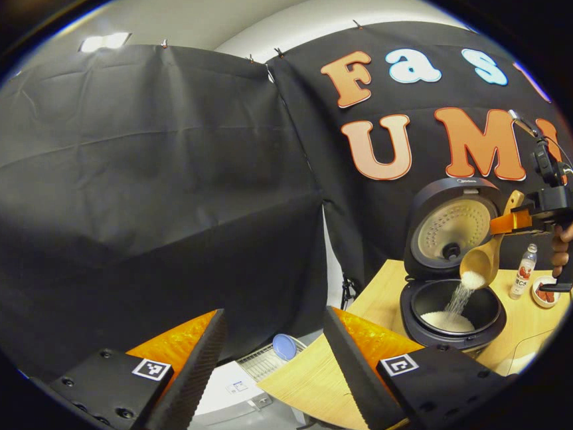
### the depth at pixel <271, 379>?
Estimated at 13.4in.

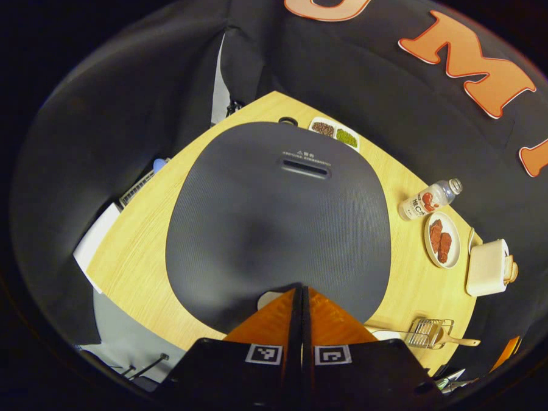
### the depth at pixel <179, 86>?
Estimated at 26.2in.

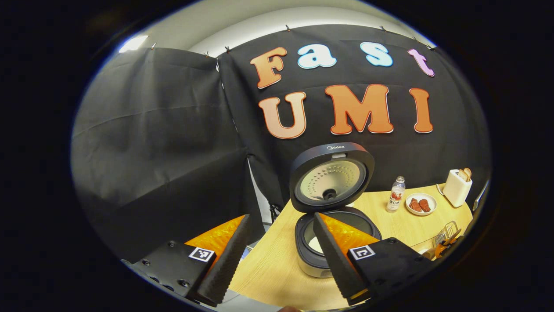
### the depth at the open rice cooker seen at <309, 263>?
Estimated at 8.9in.

